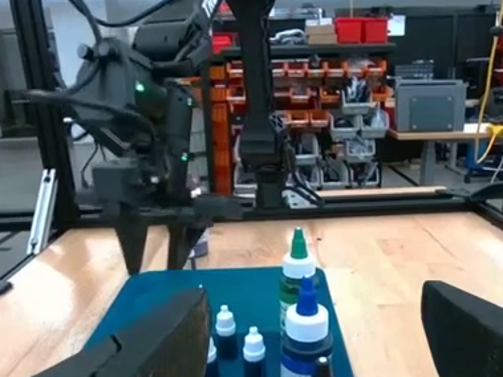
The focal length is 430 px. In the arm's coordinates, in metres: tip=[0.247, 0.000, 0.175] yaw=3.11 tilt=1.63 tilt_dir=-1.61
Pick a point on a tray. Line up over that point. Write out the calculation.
Tray: pixel (247, 308)
Spot straight below the gripper: below the image
Offset right in the image ≈ -0.046 m
Offset up in the image ≈ 0.285 m
Image right, in the arm's axes = (cos(yaw), sin(yaw)) = (cos(3.11), sin(3.11)) = (-1.000, 0.032)
Image up, in the arm's axes = (-sin(yaw), cos(yaw)) = (-0.032, -1.000)
Move = offset right · image right + offset up · image up = -0.046 · (-1.000, 0.032) + 0.285 · (-0.032, -1.000) = (0.037, -0.286) m
Target = tip + move = (0.247, 0.000) + (0.037, -0.286) = (0.284, -0.286) m
Length of the move = √(0.037² + (-0.286)²) = 0.288 m
Lined up before the move (within 0.02 m)? 0.288 ≥ 0.02, so no
